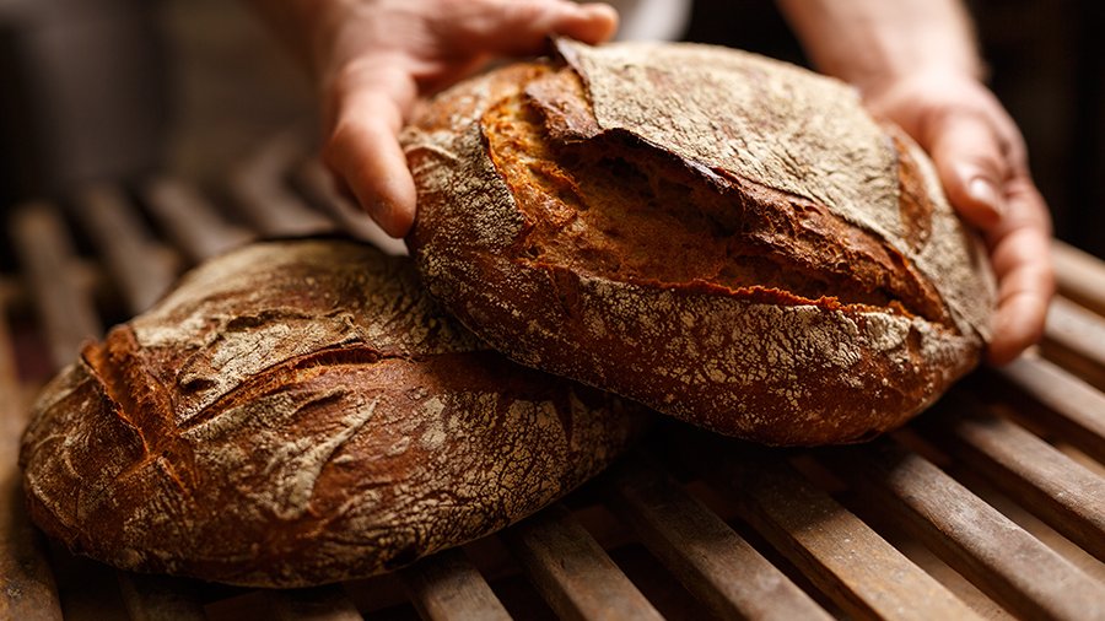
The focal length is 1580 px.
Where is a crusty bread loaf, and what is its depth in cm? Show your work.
Pixel: (301, 426)
Endpoints: (26, 441), (640, 411)
Size in the image = sqrt((640 - 26)^2 + (441 - 411)^2) = 615 px
True size ≈ 25.0 cm
Distance = focal length * true size / size in the image = 1580 * 25.0 / 615 = 64.2 cm
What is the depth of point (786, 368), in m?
0.638
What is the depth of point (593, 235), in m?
0.645
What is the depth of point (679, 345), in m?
0.632
